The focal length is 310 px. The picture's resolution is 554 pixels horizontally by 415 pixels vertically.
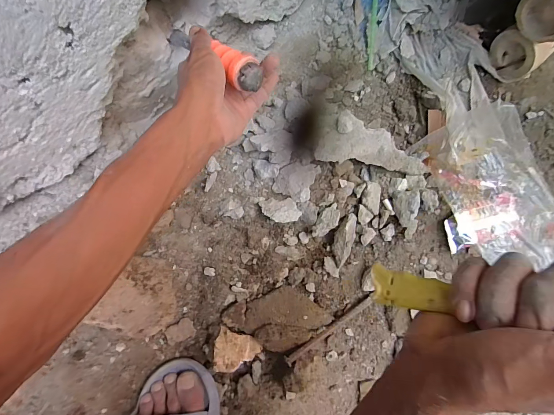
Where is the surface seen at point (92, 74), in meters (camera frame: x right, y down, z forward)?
(-0.180, -0.130, 0.303)

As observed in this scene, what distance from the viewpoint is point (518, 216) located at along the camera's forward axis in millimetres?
451

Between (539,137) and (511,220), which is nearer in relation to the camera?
(511,220)

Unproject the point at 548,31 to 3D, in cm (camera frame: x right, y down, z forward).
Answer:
(34.9, -22.6, 40.0)

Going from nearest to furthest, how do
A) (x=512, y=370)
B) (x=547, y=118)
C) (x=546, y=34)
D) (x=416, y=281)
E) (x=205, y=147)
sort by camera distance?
(x=512, y=370) → (x=416, y=281) → (x=205, y=147) → (x=546, y=34) → (x=547, y=118)

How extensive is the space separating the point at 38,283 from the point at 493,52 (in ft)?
2.10

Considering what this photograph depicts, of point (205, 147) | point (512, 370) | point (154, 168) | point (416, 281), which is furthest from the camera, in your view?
point (205, 147)

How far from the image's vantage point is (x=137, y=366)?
0.43 metres

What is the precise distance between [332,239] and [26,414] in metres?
0.46

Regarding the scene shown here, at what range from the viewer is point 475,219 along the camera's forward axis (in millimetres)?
454

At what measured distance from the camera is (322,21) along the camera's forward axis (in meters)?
0.46

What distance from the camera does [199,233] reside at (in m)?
0.43

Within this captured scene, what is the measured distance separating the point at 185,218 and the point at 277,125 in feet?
0.62

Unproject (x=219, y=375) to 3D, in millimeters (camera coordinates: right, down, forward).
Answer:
(-81, 235, 435)

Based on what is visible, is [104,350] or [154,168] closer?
[154,168]

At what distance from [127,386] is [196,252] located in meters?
0.20

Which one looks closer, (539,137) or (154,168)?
(154,168)

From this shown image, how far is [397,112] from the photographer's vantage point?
47.7cm

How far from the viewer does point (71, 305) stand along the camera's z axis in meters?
0.23

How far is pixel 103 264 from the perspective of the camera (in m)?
0.24

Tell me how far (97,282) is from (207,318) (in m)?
0.21

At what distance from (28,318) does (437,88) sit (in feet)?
1.77

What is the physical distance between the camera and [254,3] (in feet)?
1.25
